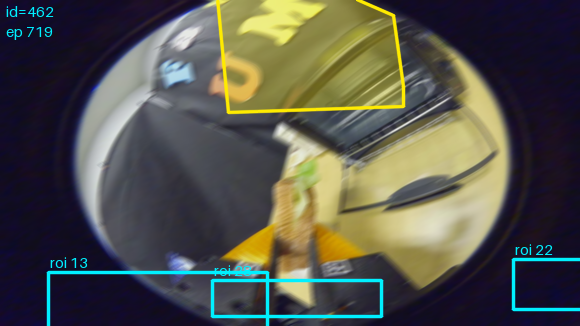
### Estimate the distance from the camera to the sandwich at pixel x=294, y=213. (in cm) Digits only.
10.9

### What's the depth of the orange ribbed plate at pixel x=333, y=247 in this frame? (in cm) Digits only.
9.2

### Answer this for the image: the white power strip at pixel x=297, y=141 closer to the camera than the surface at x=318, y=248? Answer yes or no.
No

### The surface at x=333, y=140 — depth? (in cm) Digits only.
27.0

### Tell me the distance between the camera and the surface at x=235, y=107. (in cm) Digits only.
73.6

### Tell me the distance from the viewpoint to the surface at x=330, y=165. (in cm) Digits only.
37.3

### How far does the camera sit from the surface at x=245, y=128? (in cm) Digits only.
85.8

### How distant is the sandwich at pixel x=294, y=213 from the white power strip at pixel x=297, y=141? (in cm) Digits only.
30.6

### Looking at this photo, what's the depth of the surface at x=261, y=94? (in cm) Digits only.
62.8

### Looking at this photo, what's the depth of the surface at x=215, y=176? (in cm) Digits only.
81.5

